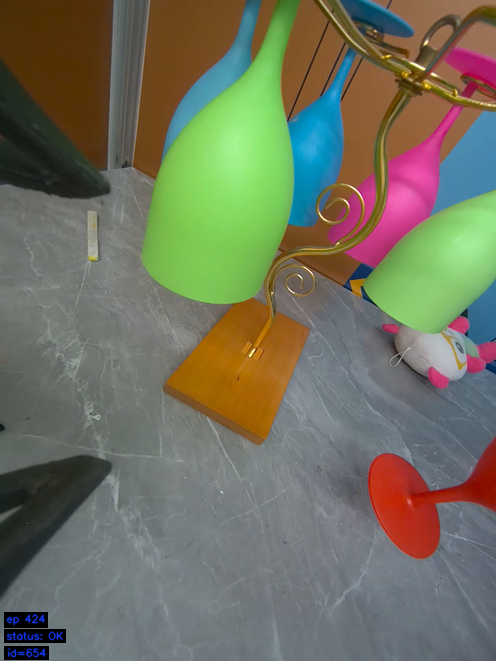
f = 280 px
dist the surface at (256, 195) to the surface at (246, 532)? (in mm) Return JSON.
{"result_mm": 280}
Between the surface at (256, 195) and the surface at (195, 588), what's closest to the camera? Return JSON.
{"result": "surface at (256, 195)"}
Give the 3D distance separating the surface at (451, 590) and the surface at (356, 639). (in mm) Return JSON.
{"result_mm": 121}
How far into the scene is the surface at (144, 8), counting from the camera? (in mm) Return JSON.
{"result_mm": 532}
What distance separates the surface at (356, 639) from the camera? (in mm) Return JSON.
{"result_mm": 233}
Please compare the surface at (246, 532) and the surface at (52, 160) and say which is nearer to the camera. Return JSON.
{"result": "surface at (52, 160)"}
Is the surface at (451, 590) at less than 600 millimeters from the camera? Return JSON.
{"result": true}
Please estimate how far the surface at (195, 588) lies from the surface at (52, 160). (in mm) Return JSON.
{"result_mm": 288}
